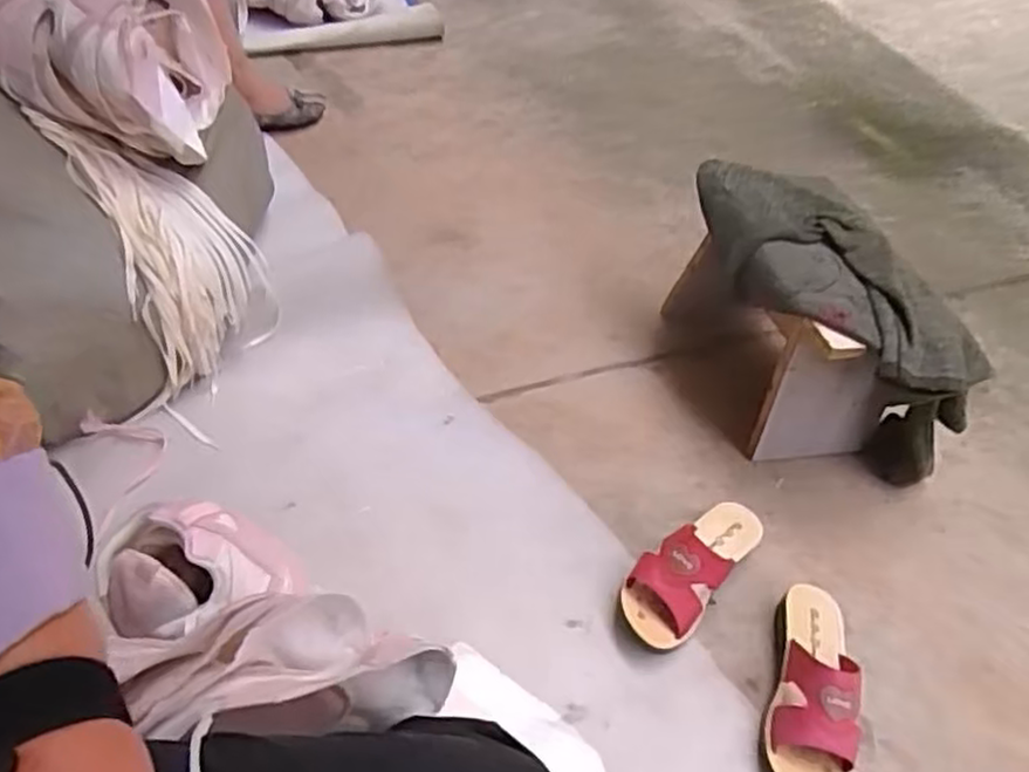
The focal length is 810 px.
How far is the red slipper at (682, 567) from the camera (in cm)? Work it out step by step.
Opposite edges: (738, 502), (638, 639)
Actual span across the line of sight ≈ 19.1 cm
Span in pixels = sqrt((738 - 638)^2 + (639 - 502)^2) = 170 px
Depth = focal length * actual span / span in pixels = 810 * 19.1 / 170 = 91.0 cm
